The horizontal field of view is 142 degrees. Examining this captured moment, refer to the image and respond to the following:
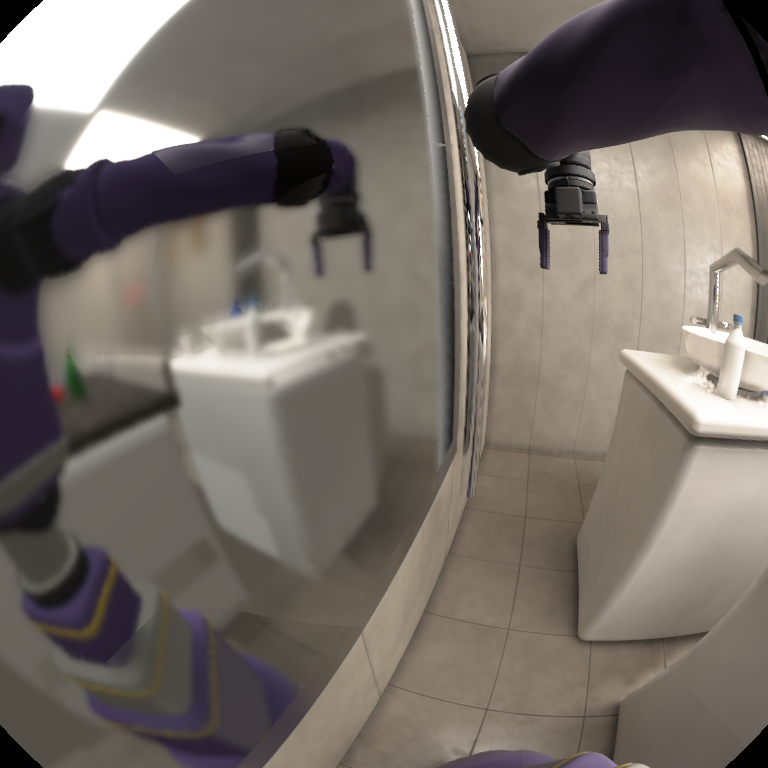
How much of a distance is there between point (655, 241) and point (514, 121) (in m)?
1.820

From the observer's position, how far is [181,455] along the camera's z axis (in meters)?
0.086

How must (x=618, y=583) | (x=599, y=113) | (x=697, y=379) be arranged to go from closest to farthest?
1. (x=599, y=113)
2. (x=697, y=379)
3. (x=618, y=583)

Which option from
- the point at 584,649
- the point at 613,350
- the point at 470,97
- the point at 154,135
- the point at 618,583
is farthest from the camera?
the point at 613,350

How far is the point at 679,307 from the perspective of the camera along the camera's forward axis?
1.138 m

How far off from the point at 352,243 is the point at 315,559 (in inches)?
7.50

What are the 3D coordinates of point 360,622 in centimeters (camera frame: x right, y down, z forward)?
(-2.3, 23.5, 24.1)

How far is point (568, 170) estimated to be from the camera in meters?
0.260

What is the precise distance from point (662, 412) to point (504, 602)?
80.6cm

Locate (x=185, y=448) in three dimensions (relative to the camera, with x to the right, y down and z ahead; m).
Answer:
(-0.067, 0.022, 0.088)

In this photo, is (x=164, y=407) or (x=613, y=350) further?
(x=613, y=350)

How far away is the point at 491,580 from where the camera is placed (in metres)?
0.945

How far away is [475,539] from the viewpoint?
1.162 m

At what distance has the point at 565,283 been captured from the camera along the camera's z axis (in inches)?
56.08

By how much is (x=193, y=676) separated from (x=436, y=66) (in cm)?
74.7

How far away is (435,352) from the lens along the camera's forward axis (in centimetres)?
35.6

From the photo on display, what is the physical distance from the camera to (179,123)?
2.38 inches

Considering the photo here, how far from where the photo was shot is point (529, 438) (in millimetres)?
1780

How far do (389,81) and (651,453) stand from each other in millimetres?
853

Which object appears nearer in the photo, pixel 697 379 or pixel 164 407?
pixel 164 407

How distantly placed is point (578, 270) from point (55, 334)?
1.845 m

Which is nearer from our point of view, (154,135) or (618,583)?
(154,135)

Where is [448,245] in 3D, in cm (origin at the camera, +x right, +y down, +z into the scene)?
(8.7, -18.8, 38.4)
